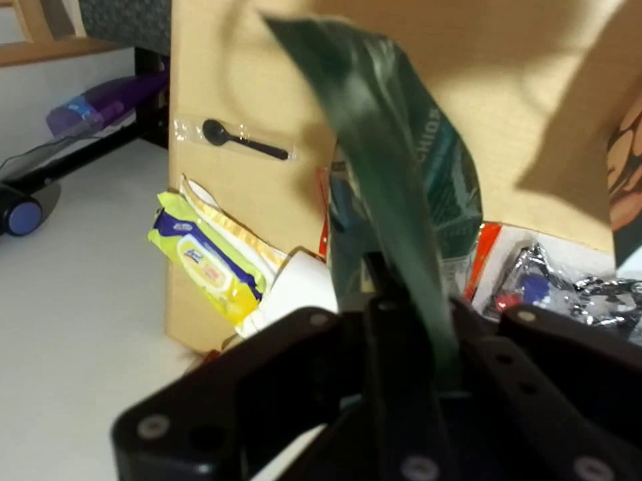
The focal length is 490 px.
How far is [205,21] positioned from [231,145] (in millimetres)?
159

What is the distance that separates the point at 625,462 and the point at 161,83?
5.854 ft

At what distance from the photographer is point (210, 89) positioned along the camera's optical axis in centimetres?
65.3

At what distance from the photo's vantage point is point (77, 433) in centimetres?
75.9

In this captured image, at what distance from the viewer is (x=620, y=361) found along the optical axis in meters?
0.106

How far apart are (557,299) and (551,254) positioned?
51 millimetres

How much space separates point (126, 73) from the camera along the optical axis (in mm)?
1518

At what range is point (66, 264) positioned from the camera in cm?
106.1

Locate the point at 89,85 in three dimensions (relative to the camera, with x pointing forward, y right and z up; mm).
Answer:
(1338, -642, 430)

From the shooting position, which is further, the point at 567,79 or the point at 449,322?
the point at 567,79

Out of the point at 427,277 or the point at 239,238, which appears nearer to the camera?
the point at 427,277

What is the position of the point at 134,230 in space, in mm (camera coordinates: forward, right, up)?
(1216, -471, 24)

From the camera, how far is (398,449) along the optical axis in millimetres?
73

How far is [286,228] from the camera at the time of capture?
699 millimetres

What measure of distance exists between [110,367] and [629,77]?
0.870 metres

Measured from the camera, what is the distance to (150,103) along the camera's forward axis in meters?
1.651

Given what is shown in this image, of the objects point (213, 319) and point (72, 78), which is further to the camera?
point (72, 78)

